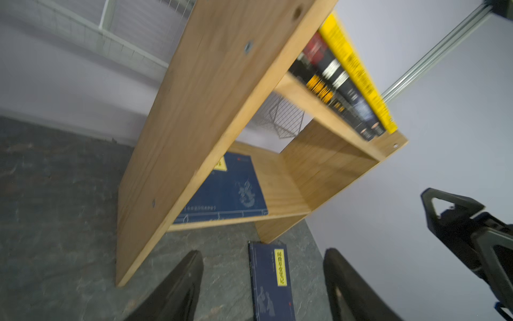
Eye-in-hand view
Q: If the end effector should aim straight at the dark books at column 338, row 89, what in-plane move is needed?
A: 7.5 centimetres to the right, 6.6 centimetres up
Q: Is the navy book at column 230, row 191 at a distance of less than 10 centimetres from the tips of the gripper fingers?
A: no
